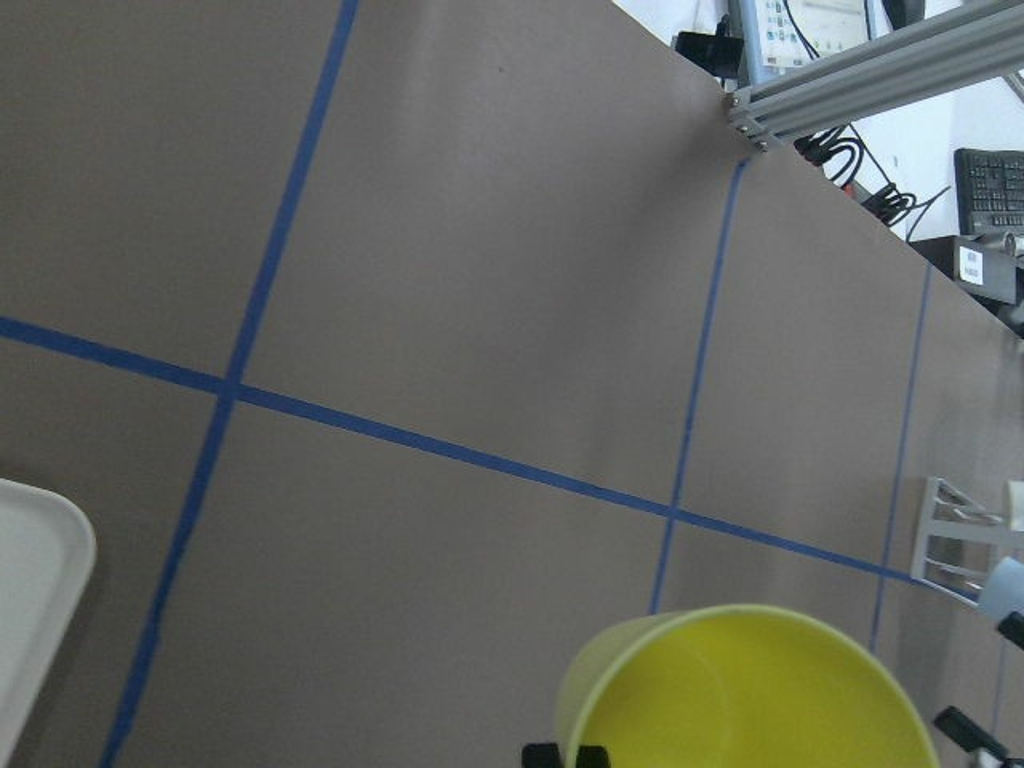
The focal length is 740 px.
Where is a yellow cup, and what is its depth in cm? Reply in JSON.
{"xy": [727, 687], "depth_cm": 24.1}
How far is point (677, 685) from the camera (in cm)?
24.2
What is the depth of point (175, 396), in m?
0.416
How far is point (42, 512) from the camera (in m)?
0.375
